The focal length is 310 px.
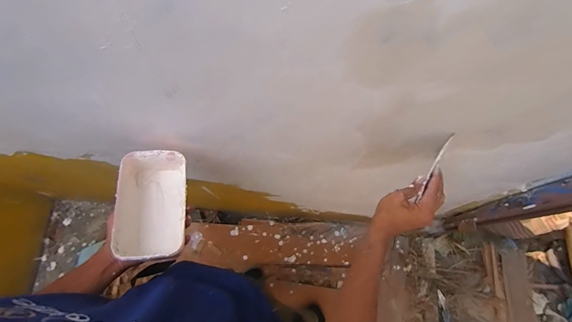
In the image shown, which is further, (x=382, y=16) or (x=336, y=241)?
(x=336, y=241)

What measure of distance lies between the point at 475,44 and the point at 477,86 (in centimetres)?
7.8

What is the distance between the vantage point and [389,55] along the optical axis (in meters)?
0.318

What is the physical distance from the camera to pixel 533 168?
2.064ft

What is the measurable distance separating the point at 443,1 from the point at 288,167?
1.683 ft

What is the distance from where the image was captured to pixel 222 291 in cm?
51.7

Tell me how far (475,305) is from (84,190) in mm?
1830

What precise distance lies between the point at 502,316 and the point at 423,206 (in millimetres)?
1358

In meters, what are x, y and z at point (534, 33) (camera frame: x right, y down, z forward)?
(0.215, -0.110, 0.270)

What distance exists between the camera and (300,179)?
0.820 metres

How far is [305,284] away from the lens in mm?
1381

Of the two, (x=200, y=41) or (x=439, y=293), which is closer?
(x=200, y=41)

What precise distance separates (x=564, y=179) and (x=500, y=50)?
0.496m

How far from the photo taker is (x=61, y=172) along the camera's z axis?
121.8 centimetres

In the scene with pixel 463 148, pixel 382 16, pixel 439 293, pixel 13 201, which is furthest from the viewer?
pixel 439 293

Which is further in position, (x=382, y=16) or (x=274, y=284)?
(x=274, y=284)

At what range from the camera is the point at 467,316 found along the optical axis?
55.56 inches

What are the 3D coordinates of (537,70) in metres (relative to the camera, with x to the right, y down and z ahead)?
(0.258, -0.093, 0.321)

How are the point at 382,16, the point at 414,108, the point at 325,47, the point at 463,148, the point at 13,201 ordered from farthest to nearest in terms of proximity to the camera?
the point at 13,201 → the point at 463,148 → the point at 414,108 → the point at 325,47 → the point at 382,16

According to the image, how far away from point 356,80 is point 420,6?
4.50 inches

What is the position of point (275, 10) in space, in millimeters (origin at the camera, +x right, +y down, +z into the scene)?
(-9, -130, 271)

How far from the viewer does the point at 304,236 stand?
1.458m

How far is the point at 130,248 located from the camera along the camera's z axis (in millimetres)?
526
